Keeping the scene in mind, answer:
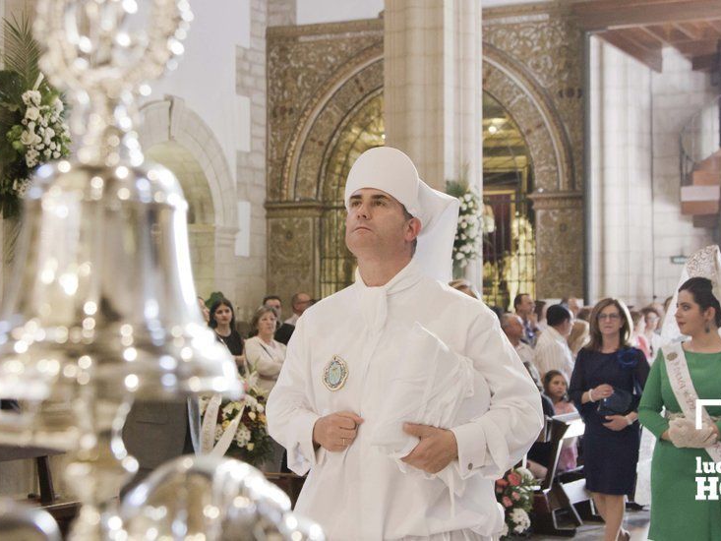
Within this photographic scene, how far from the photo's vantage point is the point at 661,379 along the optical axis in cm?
639

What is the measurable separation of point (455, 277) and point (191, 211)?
27.4ft

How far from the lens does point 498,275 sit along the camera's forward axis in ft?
64.6

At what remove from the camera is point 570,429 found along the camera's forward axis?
9254 millimetres

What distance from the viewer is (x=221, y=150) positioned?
18.8 metres

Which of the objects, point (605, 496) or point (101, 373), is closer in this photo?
point (101, 373)

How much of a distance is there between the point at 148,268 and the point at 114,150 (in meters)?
0.10

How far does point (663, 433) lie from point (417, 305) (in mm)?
3229

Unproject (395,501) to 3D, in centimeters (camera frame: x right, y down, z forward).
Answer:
(9, 57, 312)

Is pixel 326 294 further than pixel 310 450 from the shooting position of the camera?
Yes

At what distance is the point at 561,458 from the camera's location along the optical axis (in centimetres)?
970

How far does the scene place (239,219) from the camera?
1978cm

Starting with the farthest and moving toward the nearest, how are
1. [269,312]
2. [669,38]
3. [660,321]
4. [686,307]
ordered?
[669,38]
[660,321]
[269,312]
[686,307]

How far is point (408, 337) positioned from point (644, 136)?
55.5 feet

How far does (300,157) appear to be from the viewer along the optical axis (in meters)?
20.7

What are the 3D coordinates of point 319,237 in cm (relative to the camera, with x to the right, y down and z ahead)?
(-68, -54, 2070)

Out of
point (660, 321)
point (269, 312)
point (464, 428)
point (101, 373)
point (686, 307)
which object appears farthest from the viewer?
point (660, 321)

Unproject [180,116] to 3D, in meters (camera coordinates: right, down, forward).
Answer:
(-2.48, -2.12, 17.39)

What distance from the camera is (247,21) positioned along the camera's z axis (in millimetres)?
19806

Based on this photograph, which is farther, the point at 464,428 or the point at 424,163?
the point at 424,163

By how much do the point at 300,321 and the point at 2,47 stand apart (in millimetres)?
4523

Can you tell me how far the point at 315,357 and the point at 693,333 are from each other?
3380 millimetres

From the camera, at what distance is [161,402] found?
661 centimetres
